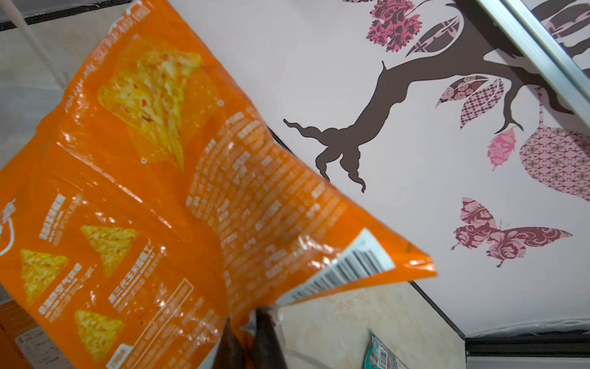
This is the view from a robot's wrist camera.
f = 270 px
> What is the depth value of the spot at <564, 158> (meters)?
0.536m or so.
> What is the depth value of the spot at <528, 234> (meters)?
0.634m or so.
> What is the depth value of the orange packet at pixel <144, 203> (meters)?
0.098m or so.
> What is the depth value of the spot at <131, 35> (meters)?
0.093m or so.
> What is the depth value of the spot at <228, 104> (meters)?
0.086m or so.
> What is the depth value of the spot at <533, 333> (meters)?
0.759m or so.
